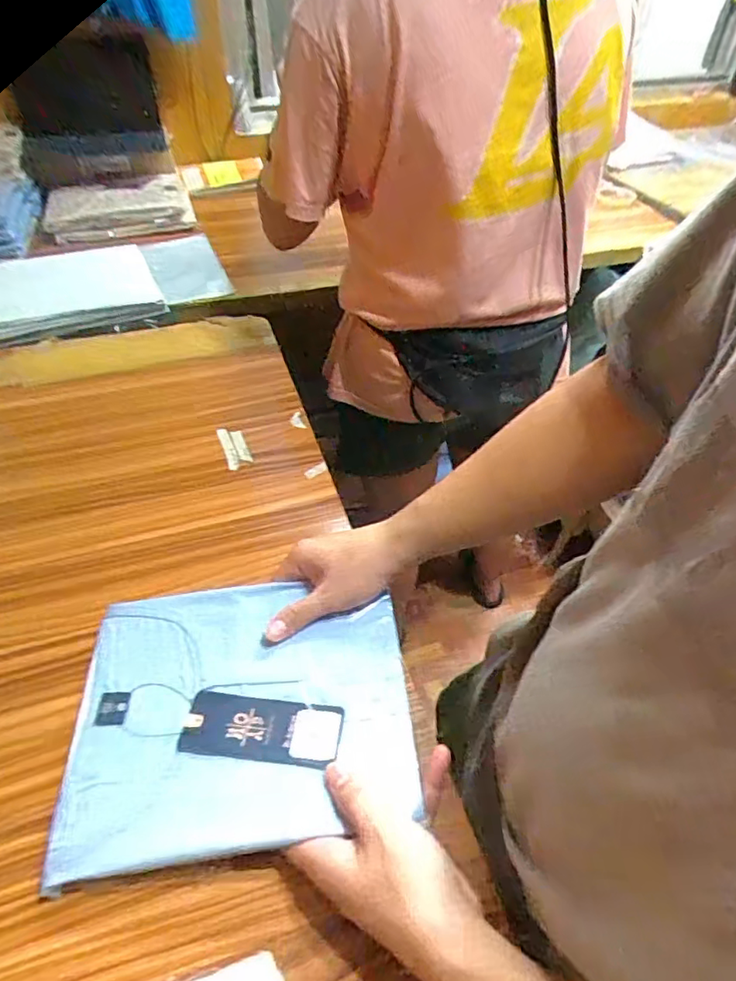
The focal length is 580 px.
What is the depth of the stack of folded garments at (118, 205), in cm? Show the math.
Edge pixels: (42, 222), (191, 202)
Actual size ≈ 28.8 cm
Size in the image = √((191 - 42)² + (222 - 202)²) = 150 px
Depth = focal length · actual size / size in the image = 580 · 28.8 / 150 = 111.4 cm
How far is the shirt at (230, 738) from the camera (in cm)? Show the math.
Edge pixels: (57, 795), (423, 793)
Actual size ≈ 28.1 cm
Size in the image = √((423 - 57)² + (795 - 793)²) = 366 px
Depth = focal length · actual size / size in the image = 580 · 28.1 / 366 = 44.5 cm
